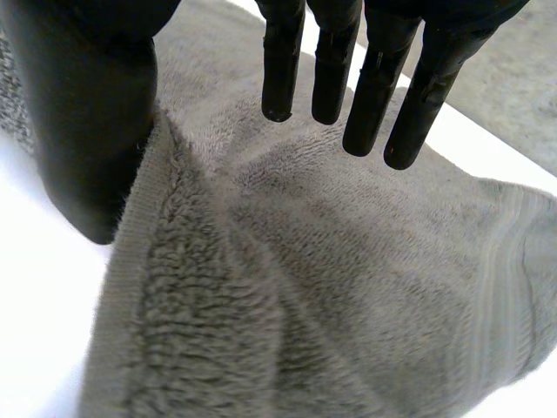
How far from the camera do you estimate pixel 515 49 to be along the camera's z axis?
0.501 m

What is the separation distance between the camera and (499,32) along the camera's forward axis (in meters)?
0.510

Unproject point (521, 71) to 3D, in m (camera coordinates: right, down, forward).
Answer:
(0.365, -0.199, 0.503)

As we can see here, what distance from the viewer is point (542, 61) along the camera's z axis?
0.484m

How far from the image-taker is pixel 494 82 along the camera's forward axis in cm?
52.9

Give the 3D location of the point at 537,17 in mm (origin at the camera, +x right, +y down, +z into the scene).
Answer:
(366, -263, 476)

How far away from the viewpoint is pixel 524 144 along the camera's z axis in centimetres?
52.3

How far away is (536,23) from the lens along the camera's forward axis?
478 millimetres

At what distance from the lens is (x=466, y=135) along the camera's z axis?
0.503 meters

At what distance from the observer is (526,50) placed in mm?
493

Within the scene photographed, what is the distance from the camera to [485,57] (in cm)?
52.9

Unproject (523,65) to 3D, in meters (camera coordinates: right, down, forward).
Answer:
(0.365, -0.206, 0.499)
